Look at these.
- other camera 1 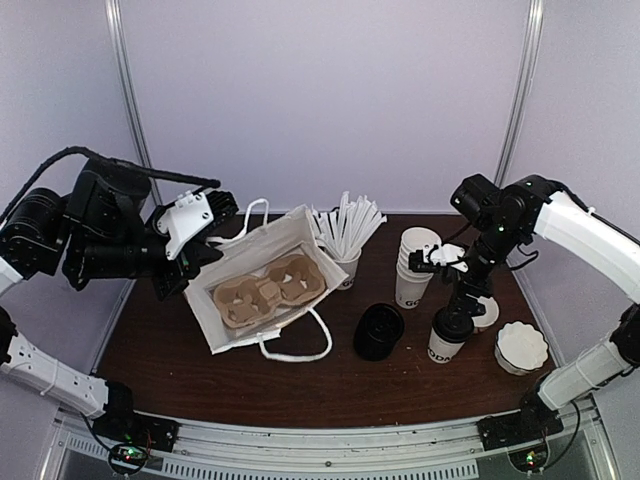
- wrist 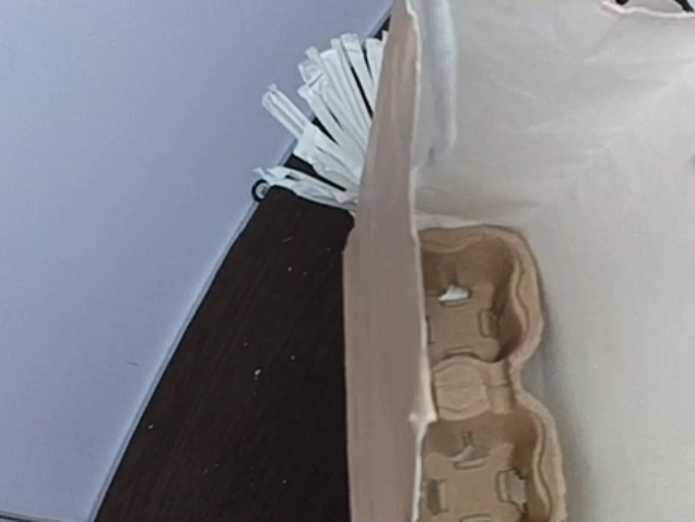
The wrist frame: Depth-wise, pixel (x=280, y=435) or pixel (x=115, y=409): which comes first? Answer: pixel (x=280, y=435)
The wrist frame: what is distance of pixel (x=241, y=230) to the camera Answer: 29.4 inches
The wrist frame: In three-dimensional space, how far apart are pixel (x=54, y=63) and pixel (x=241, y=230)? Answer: 14.2 inches
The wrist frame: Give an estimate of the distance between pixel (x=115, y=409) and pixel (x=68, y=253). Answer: 9.9 inches
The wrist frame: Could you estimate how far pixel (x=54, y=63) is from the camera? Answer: 20.4 inches
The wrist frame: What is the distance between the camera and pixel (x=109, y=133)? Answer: 23.5 inches
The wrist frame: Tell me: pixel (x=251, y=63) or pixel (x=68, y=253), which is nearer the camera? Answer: pixel (x=68, y=253)
